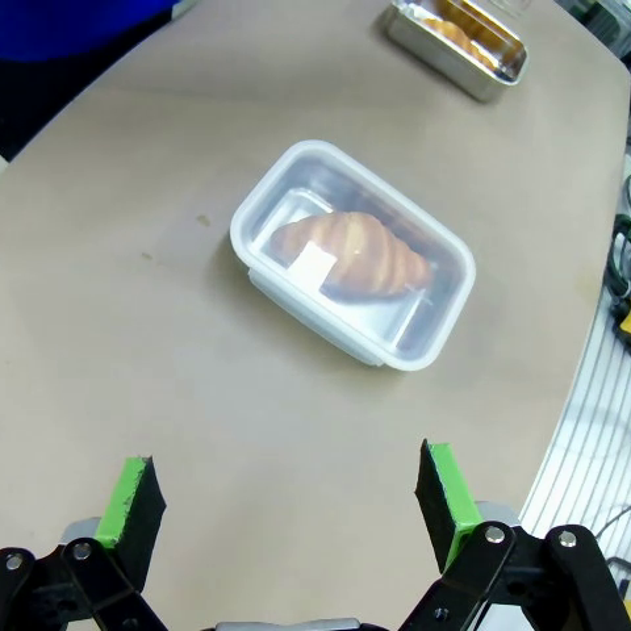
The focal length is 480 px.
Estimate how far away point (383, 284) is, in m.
0.399
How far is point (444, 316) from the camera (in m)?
0.380
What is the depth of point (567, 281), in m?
0.485
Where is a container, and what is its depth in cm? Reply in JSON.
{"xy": [345, 253], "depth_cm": 38.4}
